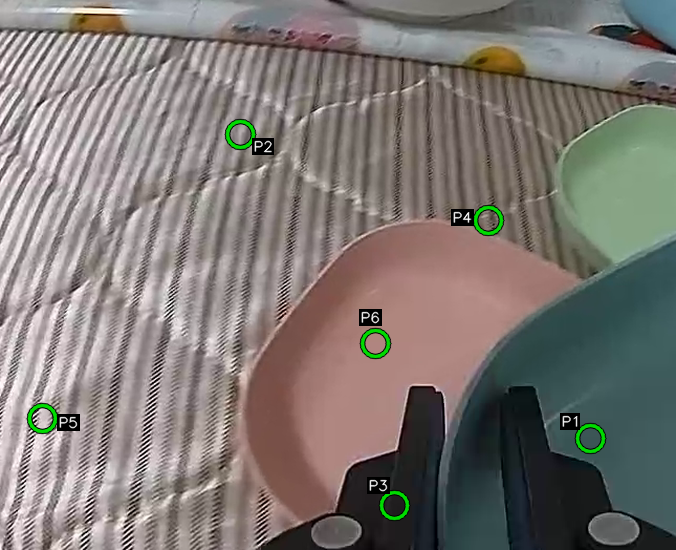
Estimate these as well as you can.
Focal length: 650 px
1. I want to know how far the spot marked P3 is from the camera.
9.0 centimeters
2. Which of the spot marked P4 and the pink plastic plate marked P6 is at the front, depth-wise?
the pink plastic plate marked P6
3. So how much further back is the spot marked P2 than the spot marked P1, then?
19.5 centimeters
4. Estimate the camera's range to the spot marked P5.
23.1 centimeters
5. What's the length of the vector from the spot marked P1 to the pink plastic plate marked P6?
12.8 centimeters
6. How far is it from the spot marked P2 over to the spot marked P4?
13.4 centimeters
